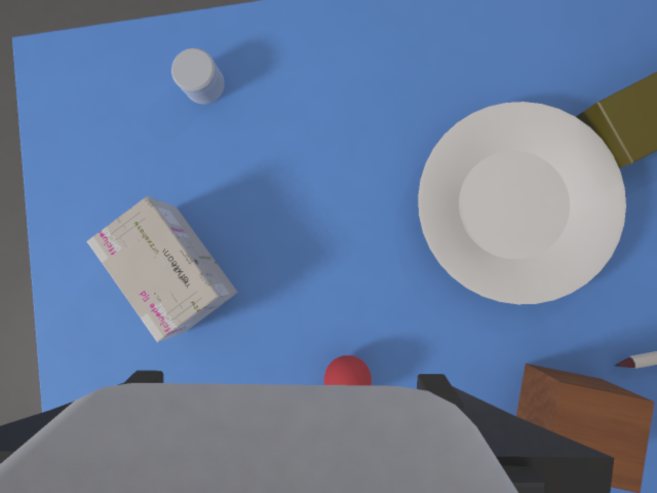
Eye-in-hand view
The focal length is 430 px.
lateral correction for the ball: right
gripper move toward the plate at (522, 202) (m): right 0.15, up 0.05, forward 0.18
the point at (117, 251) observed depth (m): 0.28
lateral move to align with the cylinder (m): left 0.08
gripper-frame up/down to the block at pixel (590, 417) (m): down 0.07
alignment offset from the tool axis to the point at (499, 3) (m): right 0.14, up 0.20
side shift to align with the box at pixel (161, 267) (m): left 0.09
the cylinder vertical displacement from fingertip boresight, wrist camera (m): up 0.14
